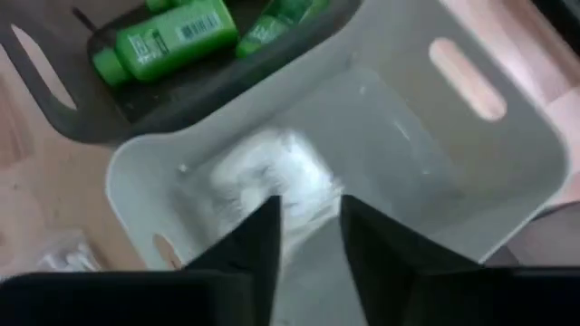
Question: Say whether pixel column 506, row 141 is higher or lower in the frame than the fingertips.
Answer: higher

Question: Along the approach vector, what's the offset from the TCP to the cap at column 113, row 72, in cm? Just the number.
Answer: 11.3

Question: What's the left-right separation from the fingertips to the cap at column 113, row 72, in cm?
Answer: left: 13.1

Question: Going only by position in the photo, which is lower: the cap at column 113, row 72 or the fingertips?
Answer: the fingertips

